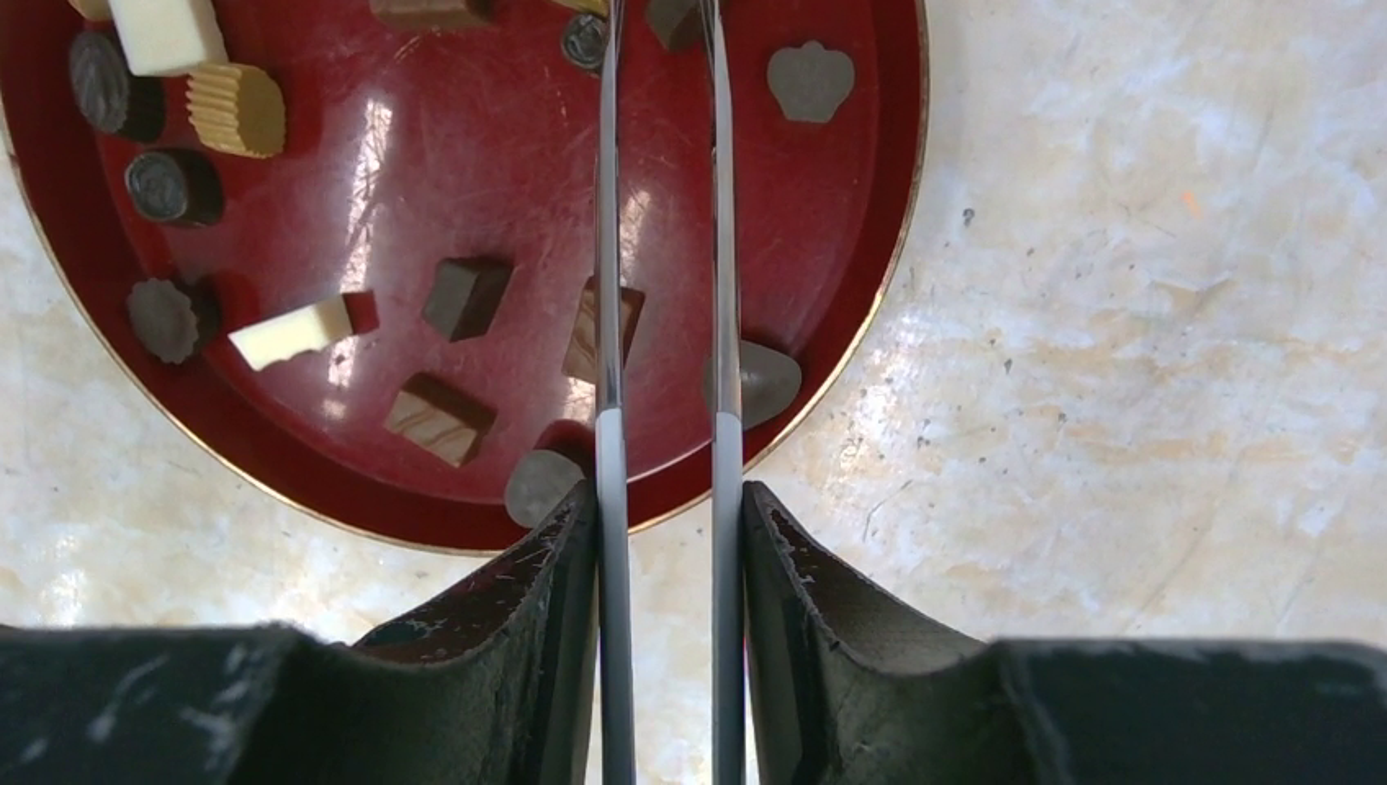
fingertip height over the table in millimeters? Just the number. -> 123
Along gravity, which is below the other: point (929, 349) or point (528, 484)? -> point (929, 349)
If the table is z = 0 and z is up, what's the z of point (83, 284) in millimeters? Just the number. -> 25
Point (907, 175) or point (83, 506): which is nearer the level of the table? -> point (83, 506)
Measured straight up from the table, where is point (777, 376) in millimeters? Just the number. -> 21
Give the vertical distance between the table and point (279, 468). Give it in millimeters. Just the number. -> 19
